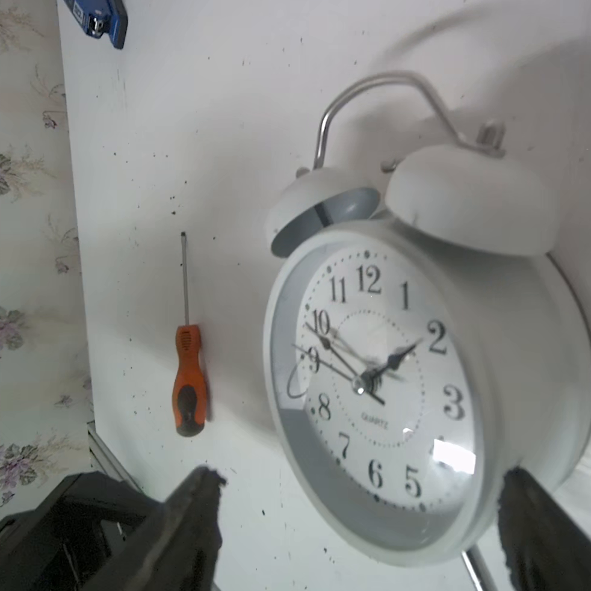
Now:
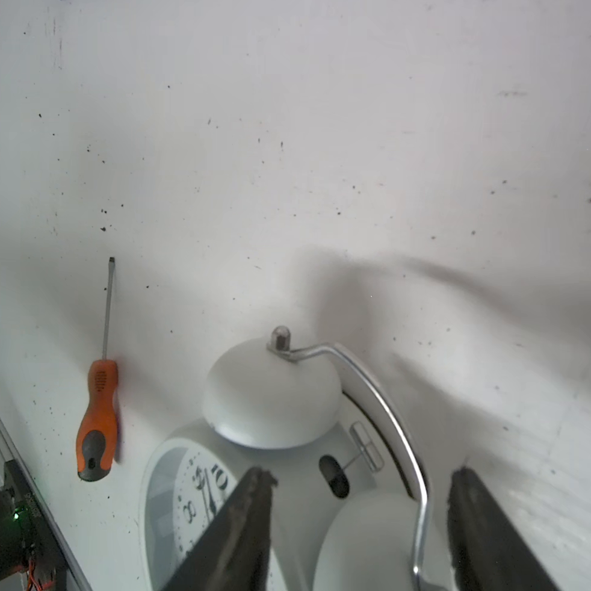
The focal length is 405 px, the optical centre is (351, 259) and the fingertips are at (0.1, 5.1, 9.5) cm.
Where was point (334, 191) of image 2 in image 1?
[349, 46]
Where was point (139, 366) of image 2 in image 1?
[217, 330]
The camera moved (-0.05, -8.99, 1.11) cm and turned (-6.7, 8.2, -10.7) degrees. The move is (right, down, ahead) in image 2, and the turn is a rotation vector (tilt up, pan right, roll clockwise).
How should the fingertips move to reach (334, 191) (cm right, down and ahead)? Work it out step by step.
In image 1: (349, 46)
Lens distortion: small
With the camera's turn undone = (349, 46) rotated by (6.7, -8.2, 10.7) degrees = (336, -21)
Parallax in y = -21 - 191 = -212 px
Pixels from centre = -21 - 259 = -280 px
Depth = (focal length * move down - pixels from centre * move ahead) / parallax = (405 * (-8.99) - (-280) * 1.11) / (-212) = (-3640.95 - (-310.8)) / (-212) = -3330.15 / (-212) = 15.7 cm
Right of the camera ~ -0.6 cm
Down from the camera ~ -2.4 cm
Offset = (right, down, depth) - fingertips = (-0.6, -2.4, 15.7) - (0.1, 5.1, 9.5) = (-0.7, -7.5, 6.2) cm
Would closing now pinch that exact spot? no
